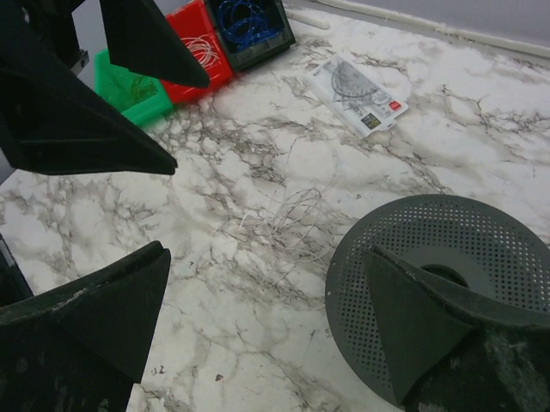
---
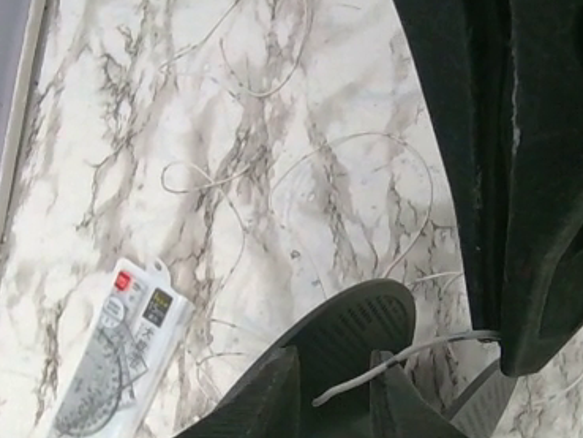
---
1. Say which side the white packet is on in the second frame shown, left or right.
Left.
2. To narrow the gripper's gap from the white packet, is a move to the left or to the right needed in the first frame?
Right.
